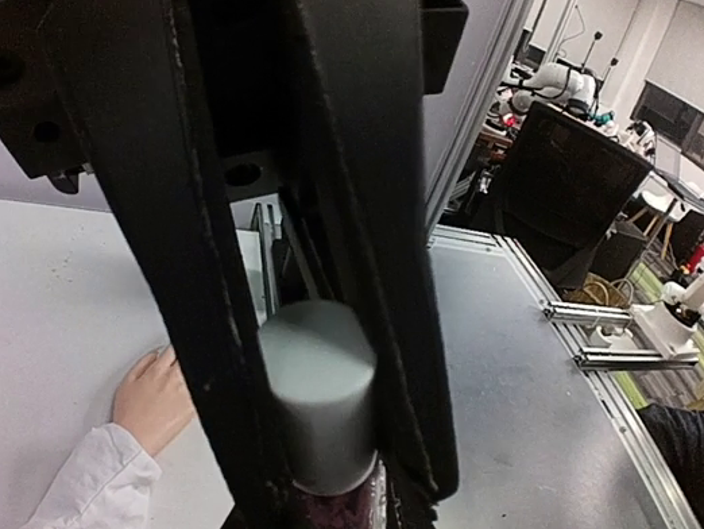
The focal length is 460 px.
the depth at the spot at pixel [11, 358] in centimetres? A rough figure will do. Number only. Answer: 40
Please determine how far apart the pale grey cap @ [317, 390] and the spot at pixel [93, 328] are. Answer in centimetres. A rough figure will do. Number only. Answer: 52
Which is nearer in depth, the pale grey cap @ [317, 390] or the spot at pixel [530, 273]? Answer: pale grey cap @ [317, 390]
